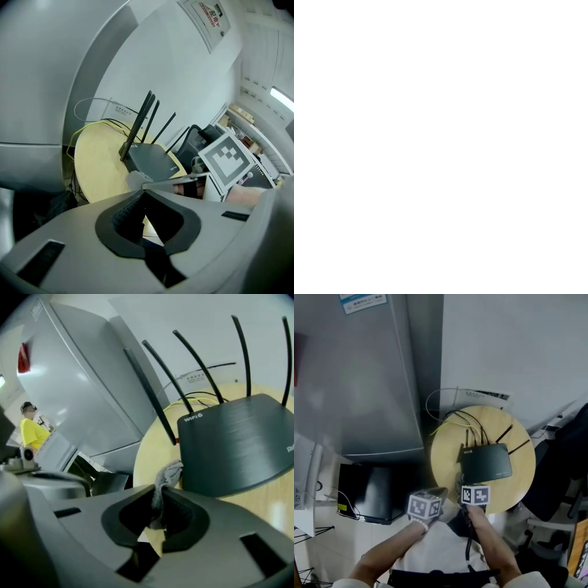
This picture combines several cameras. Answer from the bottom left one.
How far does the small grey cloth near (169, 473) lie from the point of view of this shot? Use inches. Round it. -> The small grey cloth near (169, 473) sits about 4 in away.
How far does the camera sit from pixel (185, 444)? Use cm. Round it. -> It's 14 cm away.
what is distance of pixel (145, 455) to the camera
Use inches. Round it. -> Looks like 10 in.
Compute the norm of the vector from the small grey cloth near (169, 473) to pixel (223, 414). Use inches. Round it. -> 6 in or so.
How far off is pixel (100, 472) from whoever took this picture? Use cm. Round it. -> 77 cm.
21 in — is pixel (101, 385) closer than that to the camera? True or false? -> true
